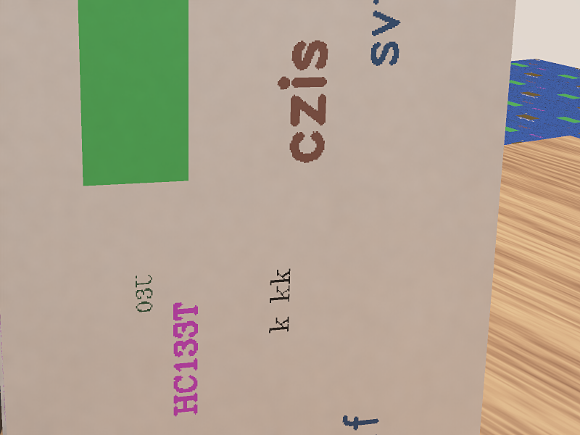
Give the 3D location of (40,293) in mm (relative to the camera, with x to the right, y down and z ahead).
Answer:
(-68, 21, 318)

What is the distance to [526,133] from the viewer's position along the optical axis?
178.10 inches

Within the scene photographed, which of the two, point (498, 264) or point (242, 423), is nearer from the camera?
point (242, 423)

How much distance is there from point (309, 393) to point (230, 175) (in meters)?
0.073

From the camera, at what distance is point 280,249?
0.333m

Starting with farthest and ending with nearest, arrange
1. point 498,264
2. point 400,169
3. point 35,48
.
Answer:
1. point 498,264
2. point 400,169
3. point 35,48

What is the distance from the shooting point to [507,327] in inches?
22.40

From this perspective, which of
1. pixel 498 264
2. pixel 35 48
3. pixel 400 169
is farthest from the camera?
pixel 498 264

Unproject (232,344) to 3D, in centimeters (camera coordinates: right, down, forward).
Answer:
(-1.7, 3.7, 33.8)

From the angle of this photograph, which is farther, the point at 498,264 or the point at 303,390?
the point at 498,264

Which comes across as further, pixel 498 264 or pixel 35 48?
pixel 498 264

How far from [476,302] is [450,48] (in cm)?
7.9

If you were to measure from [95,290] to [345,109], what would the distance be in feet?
0.279

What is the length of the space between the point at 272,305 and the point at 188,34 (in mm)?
82

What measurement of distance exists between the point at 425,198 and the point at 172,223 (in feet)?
0.244

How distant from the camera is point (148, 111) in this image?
0.311 metres

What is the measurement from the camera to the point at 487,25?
1.082 feet

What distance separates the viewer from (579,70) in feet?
19.234

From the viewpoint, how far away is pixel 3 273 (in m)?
0.314

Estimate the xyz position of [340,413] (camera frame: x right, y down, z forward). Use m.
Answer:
(0.015, 0.059, 0.355)

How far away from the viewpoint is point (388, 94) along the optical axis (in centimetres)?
32.8

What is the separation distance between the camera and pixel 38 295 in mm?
318
